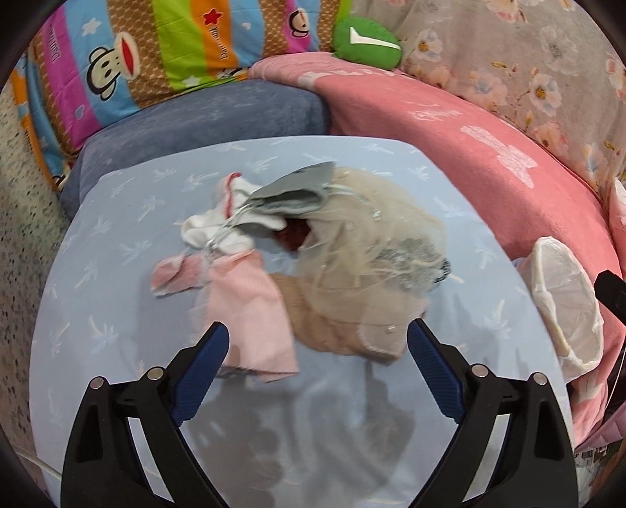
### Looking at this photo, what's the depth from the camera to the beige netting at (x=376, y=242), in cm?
20.5 cm

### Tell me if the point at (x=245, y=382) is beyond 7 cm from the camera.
yes

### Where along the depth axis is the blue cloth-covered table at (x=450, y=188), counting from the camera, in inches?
13.7 in

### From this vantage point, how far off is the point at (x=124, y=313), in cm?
17.5 cm

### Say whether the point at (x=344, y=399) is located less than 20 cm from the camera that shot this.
yes

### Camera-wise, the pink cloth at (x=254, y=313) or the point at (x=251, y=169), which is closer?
the pink cloth at (x=254, y=313)

